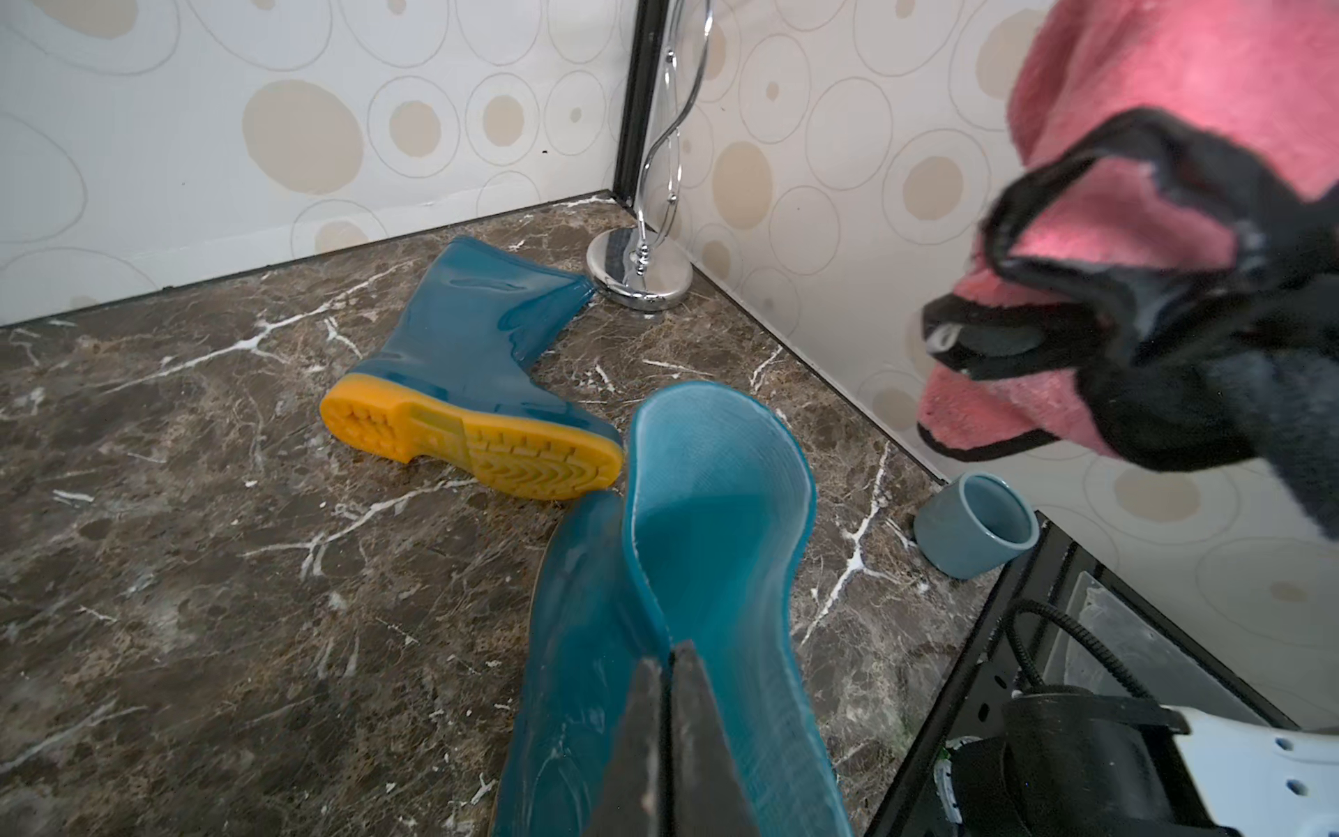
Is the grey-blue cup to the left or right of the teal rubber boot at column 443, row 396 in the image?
right
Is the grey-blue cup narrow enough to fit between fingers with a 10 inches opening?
yes
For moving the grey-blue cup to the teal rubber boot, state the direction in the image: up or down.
up
